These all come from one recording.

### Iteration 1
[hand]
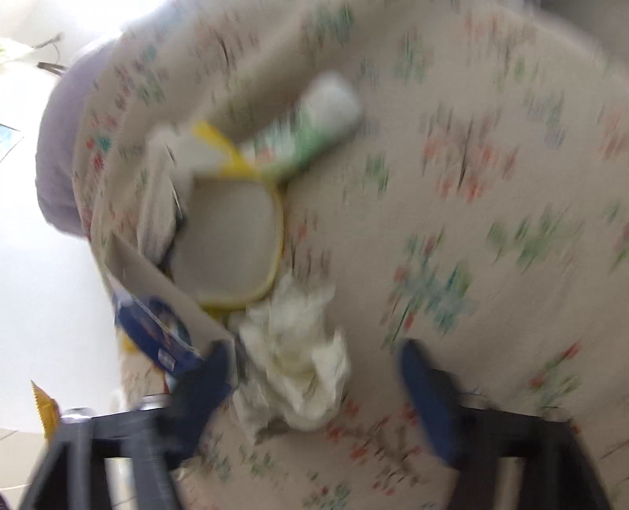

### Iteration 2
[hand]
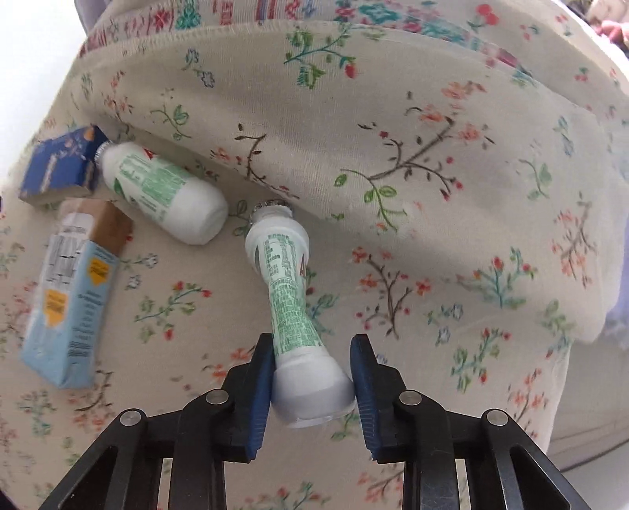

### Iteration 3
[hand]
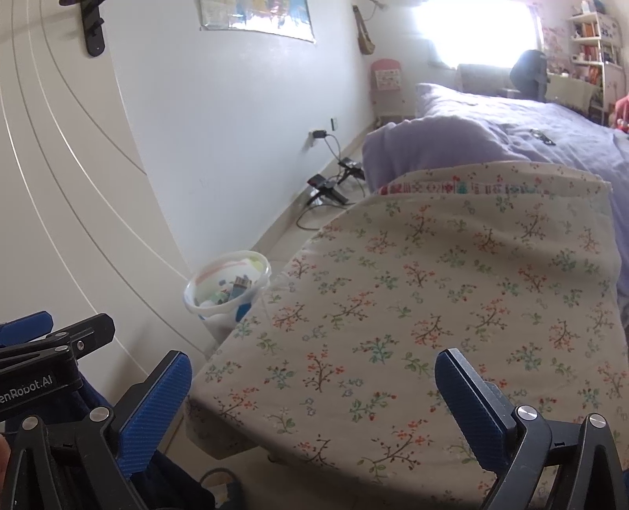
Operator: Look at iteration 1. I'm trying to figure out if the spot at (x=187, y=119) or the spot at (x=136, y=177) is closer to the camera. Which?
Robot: The spot at (x=187, y=119)
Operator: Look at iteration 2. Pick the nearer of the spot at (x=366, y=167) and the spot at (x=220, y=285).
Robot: The spot at (x=366, y=167)
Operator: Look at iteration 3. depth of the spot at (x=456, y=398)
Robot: 2.9 inches
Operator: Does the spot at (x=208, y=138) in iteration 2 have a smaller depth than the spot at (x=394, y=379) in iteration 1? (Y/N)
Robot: N
